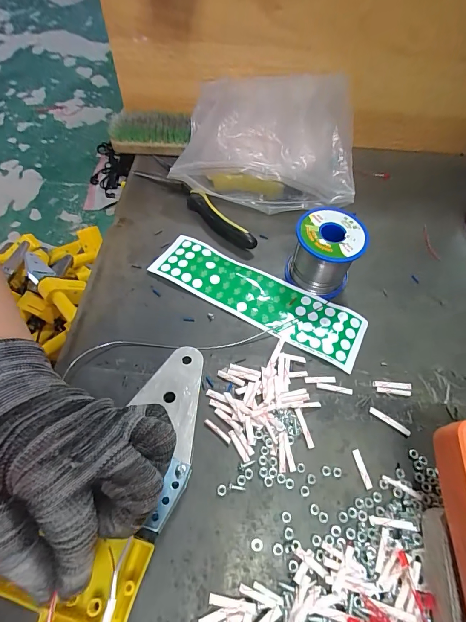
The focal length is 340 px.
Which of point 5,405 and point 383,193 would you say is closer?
point 5,405

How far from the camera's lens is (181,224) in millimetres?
395

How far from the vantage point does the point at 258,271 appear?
358mm

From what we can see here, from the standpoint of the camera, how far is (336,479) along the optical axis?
0.26m

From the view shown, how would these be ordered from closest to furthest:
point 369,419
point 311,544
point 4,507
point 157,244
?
point 4,507 < point 311,544 < point 369,419 < point 157,244

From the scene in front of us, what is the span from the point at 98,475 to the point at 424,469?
241mm

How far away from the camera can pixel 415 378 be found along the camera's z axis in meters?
0.31

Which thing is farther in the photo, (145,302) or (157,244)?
(157,244)

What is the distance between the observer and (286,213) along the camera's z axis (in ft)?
1.32

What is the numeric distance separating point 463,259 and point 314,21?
31.5 centimetres

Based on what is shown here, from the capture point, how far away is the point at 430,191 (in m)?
0.46

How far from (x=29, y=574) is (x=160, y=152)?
1.458 ft

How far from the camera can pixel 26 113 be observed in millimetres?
1949

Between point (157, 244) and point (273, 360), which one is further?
point (157, 244)

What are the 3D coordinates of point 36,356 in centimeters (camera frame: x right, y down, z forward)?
(-13.3, 3.1, 23.0)

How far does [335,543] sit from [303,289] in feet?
0.71

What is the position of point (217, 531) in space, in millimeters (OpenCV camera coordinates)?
(-11, 156, 240)

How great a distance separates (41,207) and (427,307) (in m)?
1.62

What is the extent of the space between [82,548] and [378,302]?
1.043 ft

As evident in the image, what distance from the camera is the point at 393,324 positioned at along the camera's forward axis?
34.1 centimetres

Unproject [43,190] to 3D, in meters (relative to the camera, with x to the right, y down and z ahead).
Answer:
(-0.874, -0.554, 1.564)

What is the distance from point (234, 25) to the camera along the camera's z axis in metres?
0.37

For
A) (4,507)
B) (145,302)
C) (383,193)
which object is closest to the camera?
(4,507)
